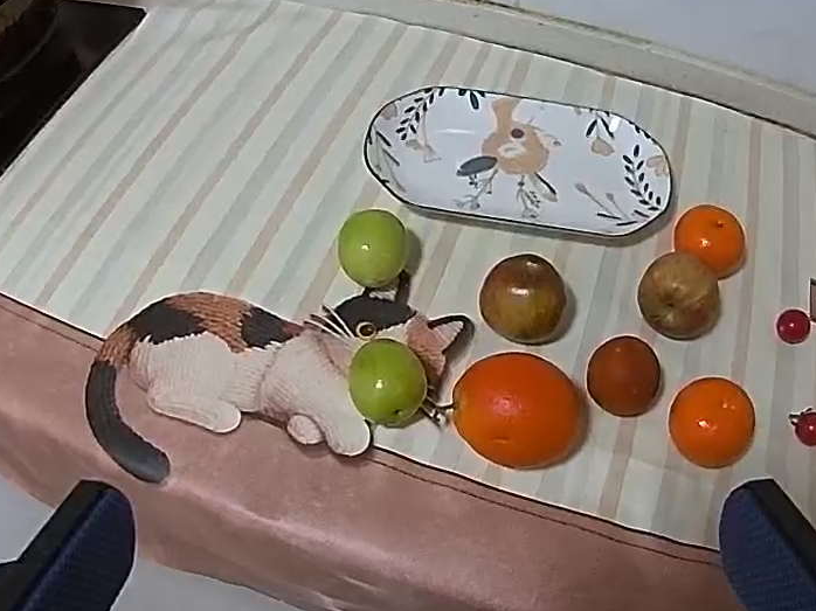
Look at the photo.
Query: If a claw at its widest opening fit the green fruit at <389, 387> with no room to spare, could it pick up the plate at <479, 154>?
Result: no
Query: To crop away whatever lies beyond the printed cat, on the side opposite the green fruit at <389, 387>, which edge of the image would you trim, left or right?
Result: left
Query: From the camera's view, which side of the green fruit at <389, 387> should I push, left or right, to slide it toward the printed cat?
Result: right
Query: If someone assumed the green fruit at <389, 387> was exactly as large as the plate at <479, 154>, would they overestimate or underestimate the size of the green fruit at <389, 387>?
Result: overestimate
